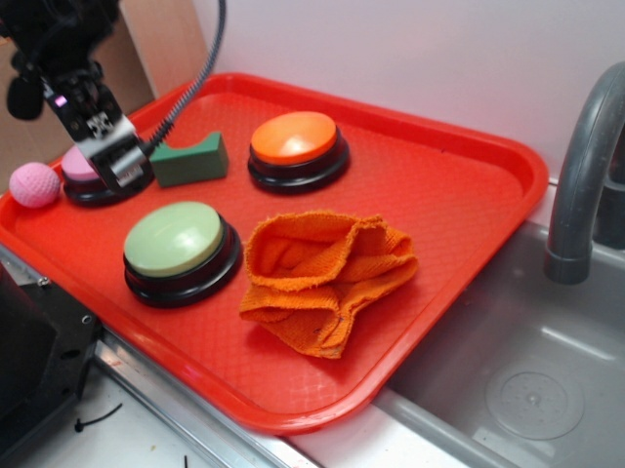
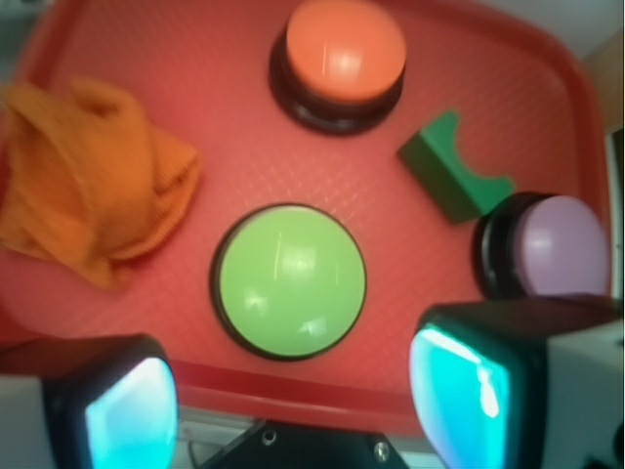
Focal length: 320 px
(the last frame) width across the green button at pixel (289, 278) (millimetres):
75
